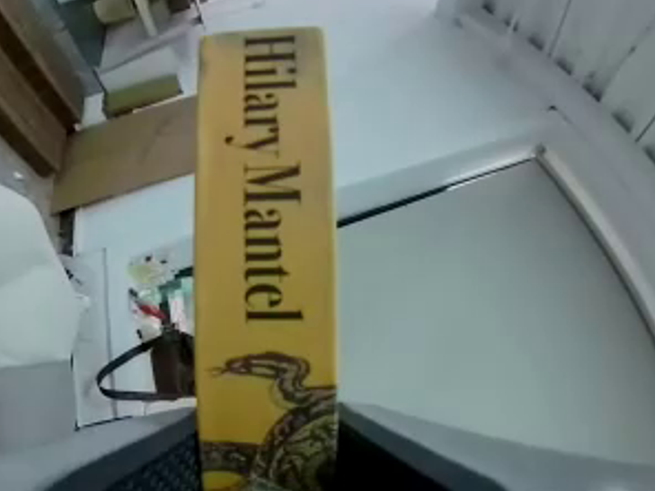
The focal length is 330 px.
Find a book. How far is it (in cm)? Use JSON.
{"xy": [266, 346], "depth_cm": 8.5}
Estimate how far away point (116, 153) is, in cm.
165.5
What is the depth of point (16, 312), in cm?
66.6
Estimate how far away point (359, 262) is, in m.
1.476
